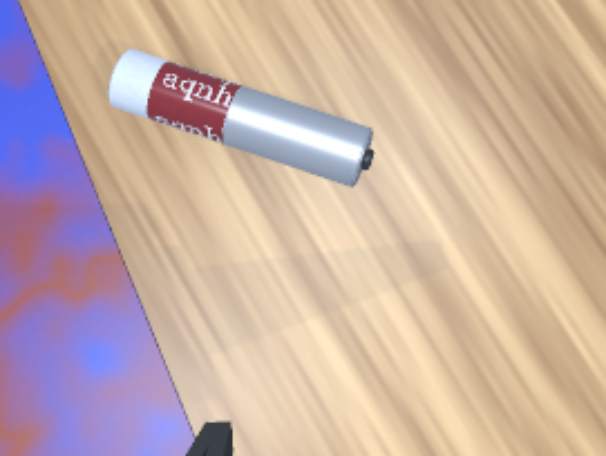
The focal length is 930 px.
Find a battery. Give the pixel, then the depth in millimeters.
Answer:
[242,117], 153 millimeters

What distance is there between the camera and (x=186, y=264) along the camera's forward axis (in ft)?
0.530

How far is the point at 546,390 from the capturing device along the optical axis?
154mm

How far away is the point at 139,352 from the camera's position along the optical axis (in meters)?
0.159

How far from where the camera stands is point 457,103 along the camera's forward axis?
161 millimetres

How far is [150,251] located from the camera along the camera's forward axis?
0.533ft
